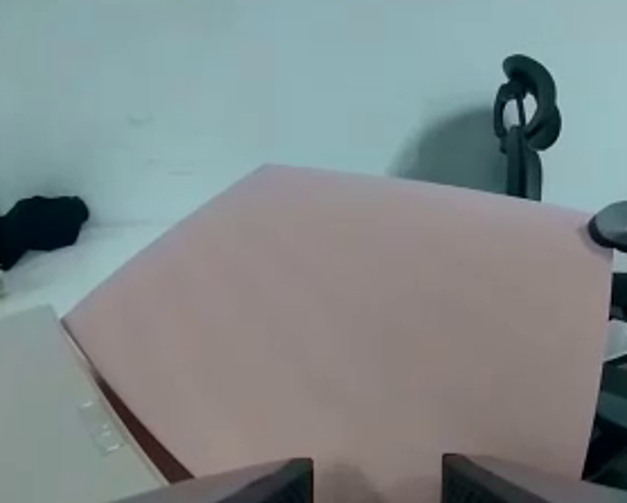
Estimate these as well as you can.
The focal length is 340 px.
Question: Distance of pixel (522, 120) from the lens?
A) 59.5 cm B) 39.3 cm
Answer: A) 59.5 cm

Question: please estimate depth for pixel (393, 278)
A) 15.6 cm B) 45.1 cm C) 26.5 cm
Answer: A) 15.6 cm

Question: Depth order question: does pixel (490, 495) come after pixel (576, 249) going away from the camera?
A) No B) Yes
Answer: A) No

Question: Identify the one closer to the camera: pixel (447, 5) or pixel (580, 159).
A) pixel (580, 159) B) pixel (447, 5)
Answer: B) pixel (447, 5)

